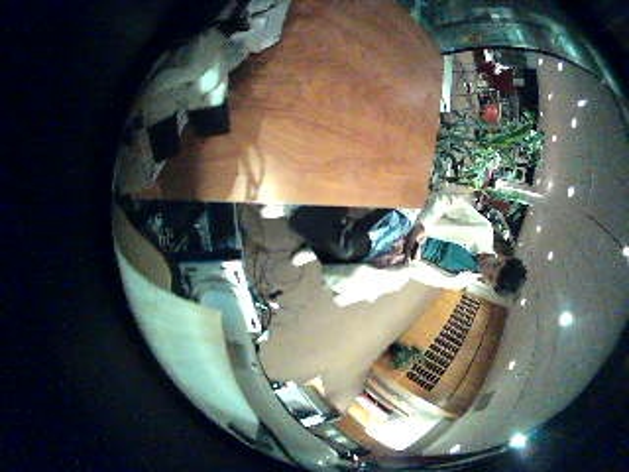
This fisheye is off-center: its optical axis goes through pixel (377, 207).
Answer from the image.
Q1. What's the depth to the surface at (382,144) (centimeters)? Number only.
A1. 28.8

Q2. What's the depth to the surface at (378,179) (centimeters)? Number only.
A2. 30.5

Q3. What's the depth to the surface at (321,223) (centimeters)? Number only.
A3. 61.1

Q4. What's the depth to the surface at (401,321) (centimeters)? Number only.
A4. 306.7

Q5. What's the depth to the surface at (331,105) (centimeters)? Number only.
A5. 19.4

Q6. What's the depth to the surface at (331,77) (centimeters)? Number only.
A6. 17.7

